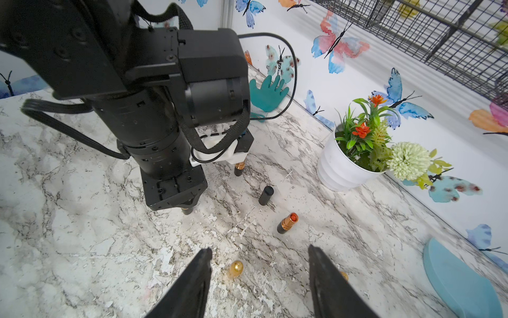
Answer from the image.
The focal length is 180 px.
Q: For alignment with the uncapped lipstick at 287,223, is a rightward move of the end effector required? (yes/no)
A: yes
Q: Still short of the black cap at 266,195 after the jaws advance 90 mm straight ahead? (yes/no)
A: yes
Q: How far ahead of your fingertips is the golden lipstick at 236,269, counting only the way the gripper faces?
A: I'd say 3.5 in.
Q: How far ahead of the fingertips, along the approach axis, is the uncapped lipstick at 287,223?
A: Estimated 6.6 in.
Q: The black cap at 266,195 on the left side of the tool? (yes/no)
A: no
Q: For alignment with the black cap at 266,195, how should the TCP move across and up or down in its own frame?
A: The sideways and vertical offset from the gripper's axis to the black cap at 266,195 is 0.8 in to the right and 4.9 in down.
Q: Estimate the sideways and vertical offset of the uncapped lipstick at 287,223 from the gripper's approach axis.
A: Shift 2.1 in to the right and 5.7 in down.
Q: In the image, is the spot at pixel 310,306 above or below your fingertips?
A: In the image, the spot at pixel 310,306 is below the fingertips.
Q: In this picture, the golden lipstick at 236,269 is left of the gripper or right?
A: Left, that's it.
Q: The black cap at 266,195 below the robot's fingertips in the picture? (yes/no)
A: No.
